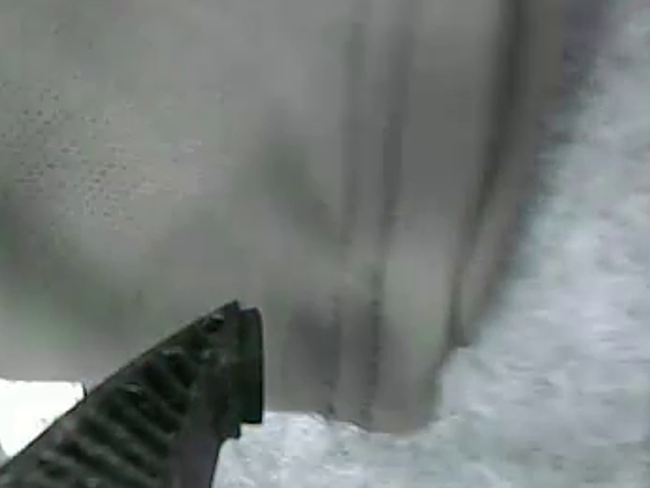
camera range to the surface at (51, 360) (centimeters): 16.6
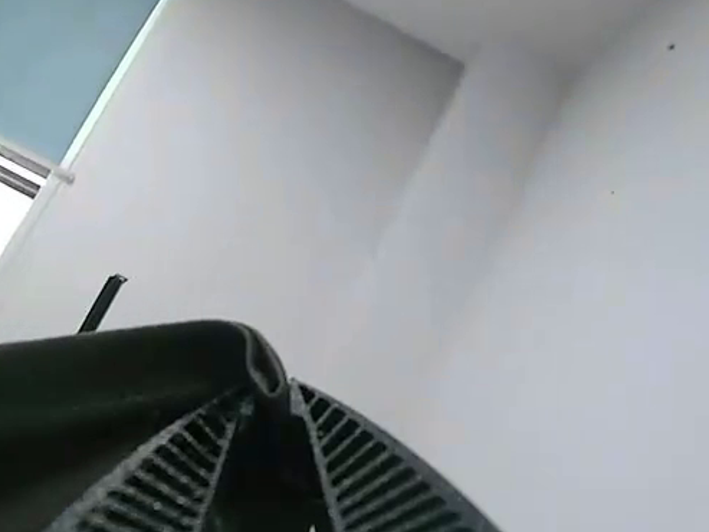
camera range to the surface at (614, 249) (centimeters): 116.7
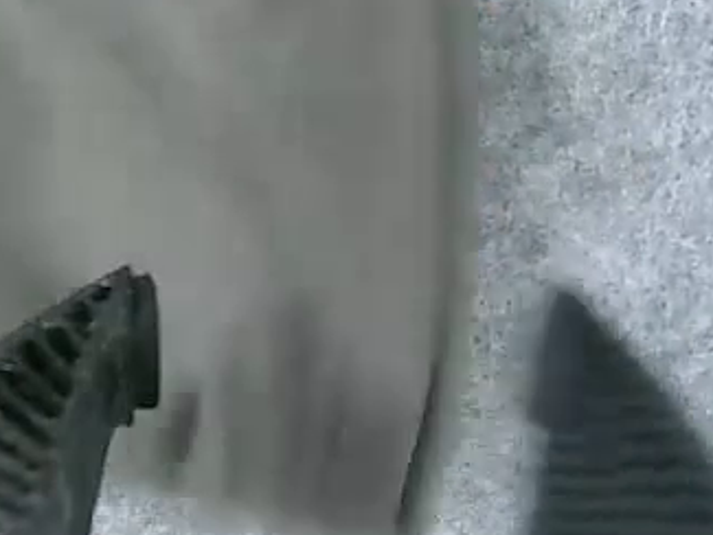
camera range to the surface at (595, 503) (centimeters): 8.5
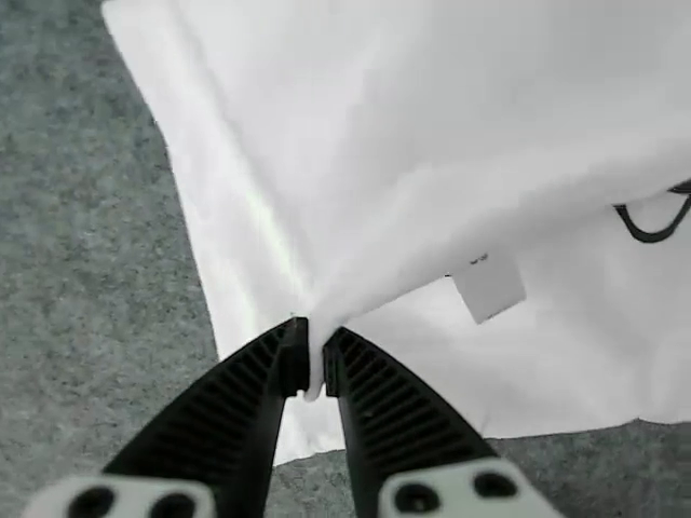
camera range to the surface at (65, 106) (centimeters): 15.0
